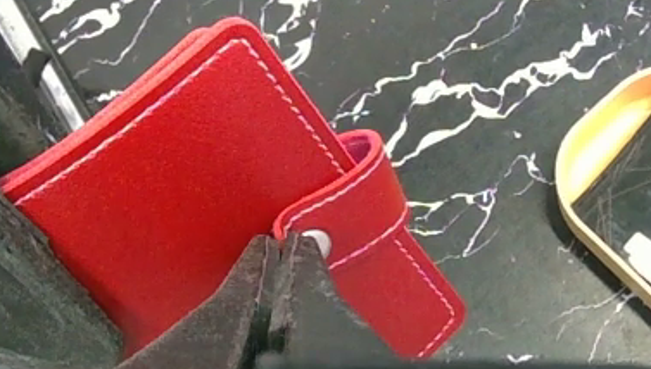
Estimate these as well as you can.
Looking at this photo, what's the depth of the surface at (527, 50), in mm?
I'd say 434 millimeters.
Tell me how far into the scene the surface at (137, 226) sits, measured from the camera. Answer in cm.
Looks like 13.5 centimeters.
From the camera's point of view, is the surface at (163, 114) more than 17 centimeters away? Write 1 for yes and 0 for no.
0
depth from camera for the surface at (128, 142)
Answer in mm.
Around 127 millimeters.
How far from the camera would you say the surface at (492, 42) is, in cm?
Close to 44.1 centimeters.
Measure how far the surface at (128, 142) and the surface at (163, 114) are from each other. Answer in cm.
That's roughly 0.8 centimeters.
